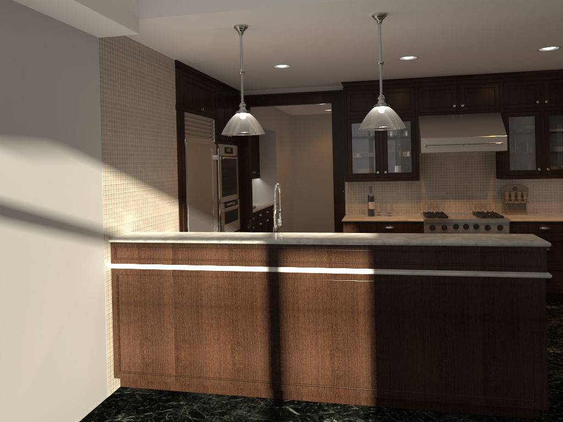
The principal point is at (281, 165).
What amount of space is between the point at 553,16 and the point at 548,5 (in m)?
0.29

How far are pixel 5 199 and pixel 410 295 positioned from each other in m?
2.37

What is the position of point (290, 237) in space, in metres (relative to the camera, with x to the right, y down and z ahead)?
(0.06, 0.48, 3.26)

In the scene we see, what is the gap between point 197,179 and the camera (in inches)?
199

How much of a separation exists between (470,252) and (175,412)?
213cm

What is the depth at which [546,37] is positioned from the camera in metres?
4.07

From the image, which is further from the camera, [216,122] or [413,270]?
[216,122]

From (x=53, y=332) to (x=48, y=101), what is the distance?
1.34 m

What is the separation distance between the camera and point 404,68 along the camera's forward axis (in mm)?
5310

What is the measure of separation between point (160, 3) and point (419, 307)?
260 cm

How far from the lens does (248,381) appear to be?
10.6 feet

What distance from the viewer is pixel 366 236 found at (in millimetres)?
3226

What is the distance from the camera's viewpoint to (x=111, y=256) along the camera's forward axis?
3434 millimetres

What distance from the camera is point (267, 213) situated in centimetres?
797

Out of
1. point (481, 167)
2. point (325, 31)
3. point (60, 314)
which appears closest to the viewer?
point (60, 314)

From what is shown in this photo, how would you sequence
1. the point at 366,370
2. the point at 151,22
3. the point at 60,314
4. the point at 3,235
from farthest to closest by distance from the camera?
the point at 151,22 → the point at 366,370 → the point at 60,314 → the point at 3,235

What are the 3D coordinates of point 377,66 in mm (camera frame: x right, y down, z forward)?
(1018, -1044, 5120)

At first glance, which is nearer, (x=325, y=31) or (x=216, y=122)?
(x=325, y=31)

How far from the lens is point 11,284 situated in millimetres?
2519

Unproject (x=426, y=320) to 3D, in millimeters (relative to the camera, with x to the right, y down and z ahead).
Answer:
(897, 960, 3006)

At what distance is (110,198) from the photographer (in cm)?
344

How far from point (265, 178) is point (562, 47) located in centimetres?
524

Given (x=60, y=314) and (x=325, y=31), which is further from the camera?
(x=325, y=31)
